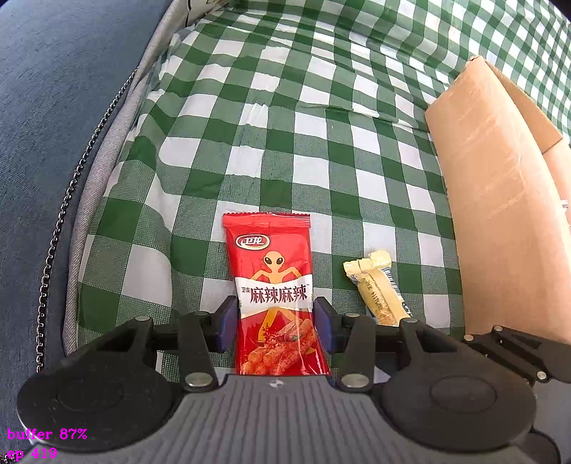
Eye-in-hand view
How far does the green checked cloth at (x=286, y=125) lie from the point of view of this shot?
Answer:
I'd estimate 24 cm.
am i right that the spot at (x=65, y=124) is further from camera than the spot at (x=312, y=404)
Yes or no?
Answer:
Yes.
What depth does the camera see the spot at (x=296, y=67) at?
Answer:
Depth: 27 cm.
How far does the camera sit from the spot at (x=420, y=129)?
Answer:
The depth is 29 cm.
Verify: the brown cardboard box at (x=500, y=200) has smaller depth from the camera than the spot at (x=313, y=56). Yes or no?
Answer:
Yes.
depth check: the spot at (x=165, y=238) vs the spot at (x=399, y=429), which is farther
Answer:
The spot at (x=165, y=238).
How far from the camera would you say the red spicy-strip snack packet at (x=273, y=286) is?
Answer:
Looks like 16 cm.
